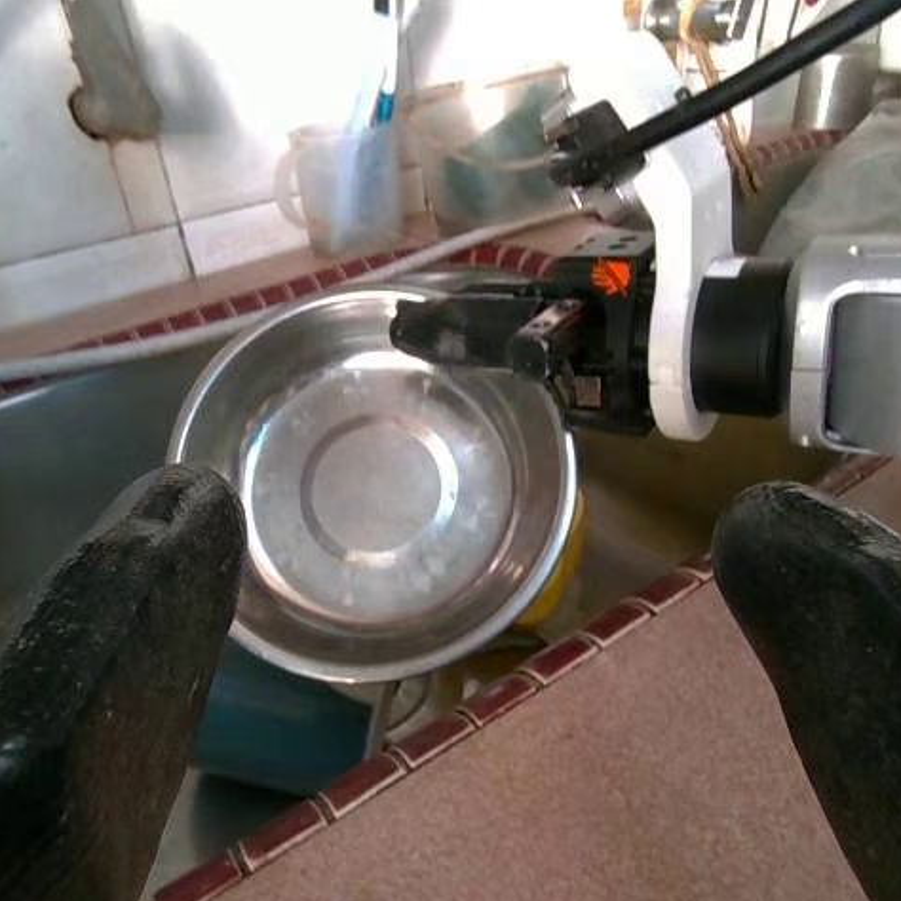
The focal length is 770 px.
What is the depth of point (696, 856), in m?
0.15
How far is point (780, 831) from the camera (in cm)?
15.0
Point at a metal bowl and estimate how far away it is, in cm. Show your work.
Position in the image: (407, 487)
Endpoints: (316, 300), (447, 661)
Span in pixels = sqrt((447 - 316)^2 + (661 - 300)^2) = 384 px
Real span ≈ 13.9 cm
Distance = focal length * real span / span in pixels = 770 * 13.9 / 384 = 27.9 cm
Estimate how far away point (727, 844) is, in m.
0.15
